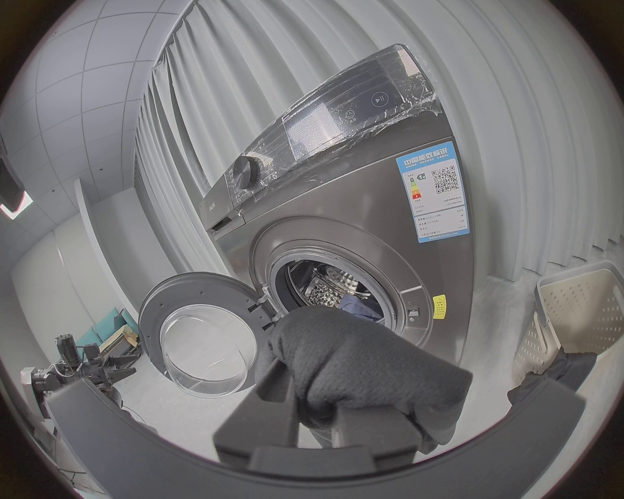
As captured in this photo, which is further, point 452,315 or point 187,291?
point 187,291

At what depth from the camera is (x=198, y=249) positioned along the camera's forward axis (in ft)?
5.190

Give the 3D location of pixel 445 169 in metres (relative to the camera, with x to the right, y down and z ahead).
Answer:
(0.144, -0.087, 0.143)

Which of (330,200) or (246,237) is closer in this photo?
(330,200)

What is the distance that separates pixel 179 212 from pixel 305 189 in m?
1.816

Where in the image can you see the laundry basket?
(578, 312)

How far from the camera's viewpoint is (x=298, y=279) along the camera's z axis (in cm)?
61.0

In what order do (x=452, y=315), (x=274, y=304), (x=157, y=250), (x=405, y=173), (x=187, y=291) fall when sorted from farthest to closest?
(x=157, y=250) > (x=274, y=304) > (x=187, y=291) > (x=452, y=315) > (x=405, y=173)

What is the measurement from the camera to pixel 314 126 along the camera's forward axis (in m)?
0.185

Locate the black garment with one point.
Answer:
(364, 364)

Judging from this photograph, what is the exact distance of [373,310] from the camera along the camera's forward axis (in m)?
0.475

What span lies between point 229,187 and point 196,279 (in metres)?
0.259

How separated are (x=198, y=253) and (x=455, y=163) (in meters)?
2.064

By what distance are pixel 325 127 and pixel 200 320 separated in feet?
1.713

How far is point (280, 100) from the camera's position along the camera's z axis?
649 mm

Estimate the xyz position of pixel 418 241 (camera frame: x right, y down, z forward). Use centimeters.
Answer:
(13.8, -0.9, 19.9)

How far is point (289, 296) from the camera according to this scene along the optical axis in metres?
0.496

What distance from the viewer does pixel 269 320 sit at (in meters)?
0.474

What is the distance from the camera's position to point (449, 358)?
0.258 metres
